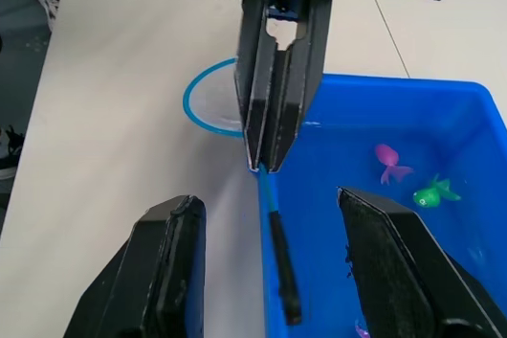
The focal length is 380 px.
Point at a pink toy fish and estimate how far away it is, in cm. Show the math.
Position in the image: (386, 155)
Edges: (391, 148), (398, 181)
Size in the image = sqrt((398 - 391)**2 + (181 - 148)**2) = 34 px
Actual size ~ 2.9 cm
Depth = focal length * actual size / size in the image = 380 * 2.9 / 34 = 32.4 cm
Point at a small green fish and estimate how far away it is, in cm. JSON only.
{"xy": [427, 196], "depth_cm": 30.5}
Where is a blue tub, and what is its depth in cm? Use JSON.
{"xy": [444, 126], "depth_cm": 33.5}
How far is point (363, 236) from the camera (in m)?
0.083
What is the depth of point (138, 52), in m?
0.390
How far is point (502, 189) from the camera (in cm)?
27.6
